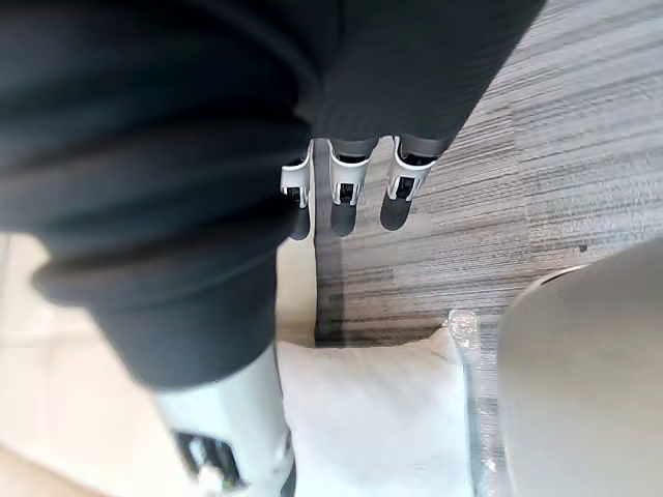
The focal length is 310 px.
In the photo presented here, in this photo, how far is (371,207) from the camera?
670 mm

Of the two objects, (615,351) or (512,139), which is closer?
(615,351)

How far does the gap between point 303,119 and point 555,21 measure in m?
0.729

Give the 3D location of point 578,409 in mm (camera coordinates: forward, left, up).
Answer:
(151, -123, -72)

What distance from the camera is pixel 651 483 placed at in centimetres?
11.3

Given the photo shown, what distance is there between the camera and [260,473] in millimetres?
80

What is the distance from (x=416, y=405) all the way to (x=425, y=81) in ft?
1.501

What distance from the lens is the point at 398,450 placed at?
40.5 cm

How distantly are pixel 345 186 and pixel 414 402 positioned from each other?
385mm

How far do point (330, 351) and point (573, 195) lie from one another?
444mm

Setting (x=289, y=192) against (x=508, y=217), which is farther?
(x=508, y=217)

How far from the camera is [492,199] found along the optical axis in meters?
0.549

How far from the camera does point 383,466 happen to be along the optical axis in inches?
15.34

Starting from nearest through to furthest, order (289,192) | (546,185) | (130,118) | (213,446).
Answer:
(130,118), (213,446), (289,192), (546,185)

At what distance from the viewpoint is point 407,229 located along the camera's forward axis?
0.622m

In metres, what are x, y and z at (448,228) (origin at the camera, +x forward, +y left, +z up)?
(0.581, -0.230, 0.062)

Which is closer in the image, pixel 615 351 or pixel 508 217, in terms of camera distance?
pixel 615 351

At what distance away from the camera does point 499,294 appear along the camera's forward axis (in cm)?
52.2

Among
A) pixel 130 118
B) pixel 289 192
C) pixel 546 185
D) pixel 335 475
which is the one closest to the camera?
pixel 130 118

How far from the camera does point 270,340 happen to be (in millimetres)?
73

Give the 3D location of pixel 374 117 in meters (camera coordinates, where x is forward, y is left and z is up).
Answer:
(0.079, -0.013, 0.036)

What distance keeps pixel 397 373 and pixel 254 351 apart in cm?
43.1

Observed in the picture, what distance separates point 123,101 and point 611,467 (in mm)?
200
